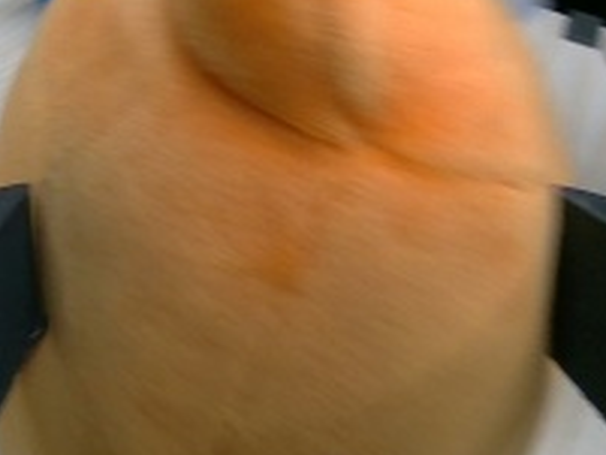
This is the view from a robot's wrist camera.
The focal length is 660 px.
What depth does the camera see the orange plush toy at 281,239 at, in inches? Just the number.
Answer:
3.0
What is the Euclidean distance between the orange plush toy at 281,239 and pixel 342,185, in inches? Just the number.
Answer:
0.4
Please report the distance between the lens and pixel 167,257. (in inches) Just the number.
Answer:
3.0
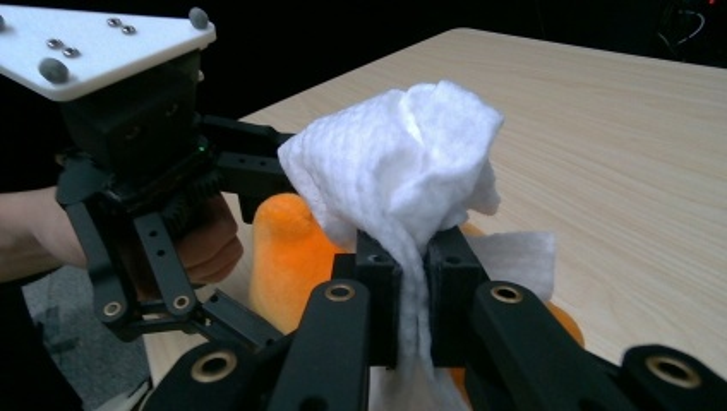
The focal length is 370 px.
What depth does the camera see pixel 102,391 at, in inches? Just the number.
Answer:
40.1
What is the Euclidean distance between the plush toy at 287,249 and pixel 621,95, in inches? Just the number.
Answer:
17.1
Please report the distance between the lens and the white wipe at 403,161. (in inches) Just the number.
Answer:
3.4
